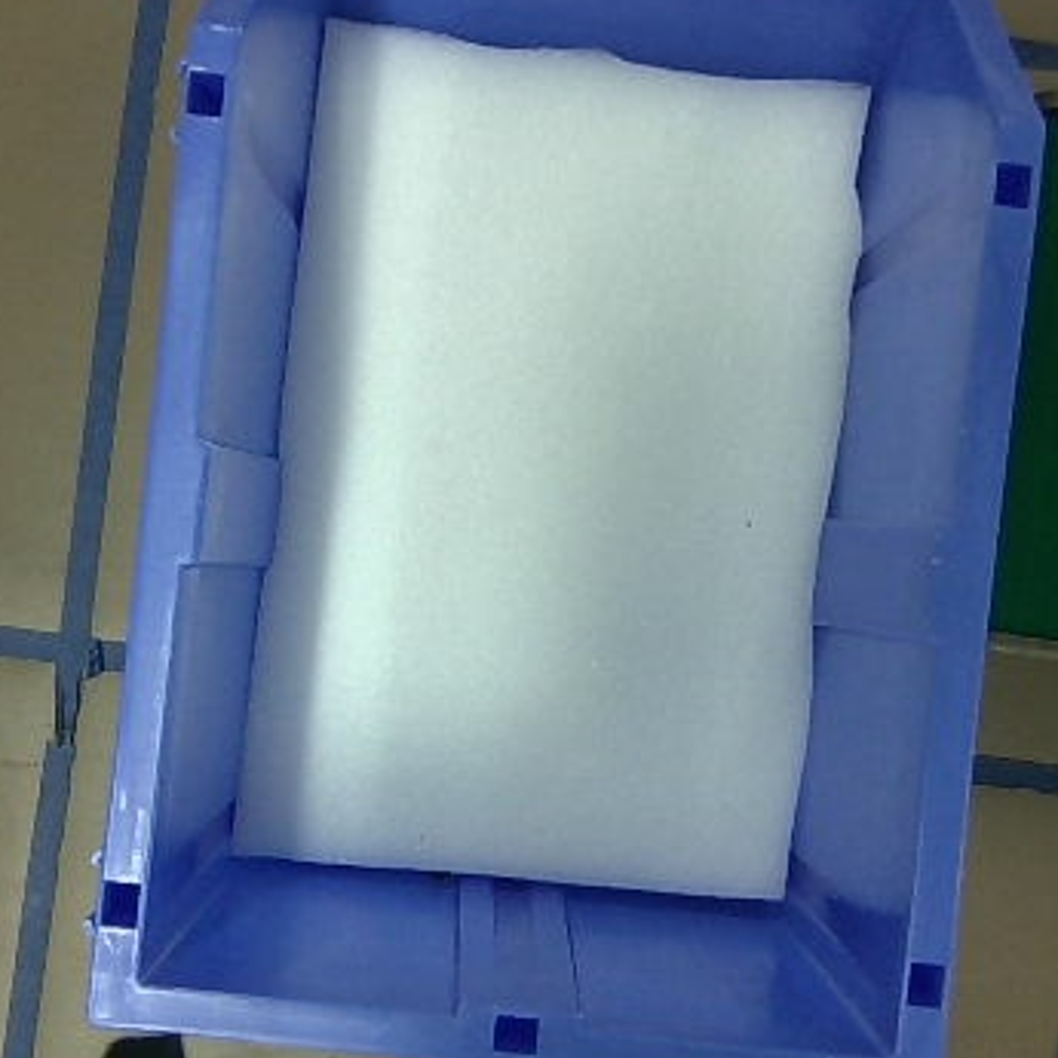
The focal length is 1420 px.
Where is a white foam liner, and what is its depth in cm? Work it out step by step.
Location: (559, 461)
Endpoints: (510, 876), (602, 56)
Apparent size = √((602 - 510)² + (876 - 56)²) = 825 px
Real size ≈ 24.9 cm
Depth = focal length × real size / apparent size = 1420 × 24.9 / 825 = 42.9 cm
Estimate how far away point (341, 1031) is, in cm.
32.4
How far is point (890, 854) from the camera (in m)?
0.346
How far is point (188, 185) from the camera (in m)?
0.327
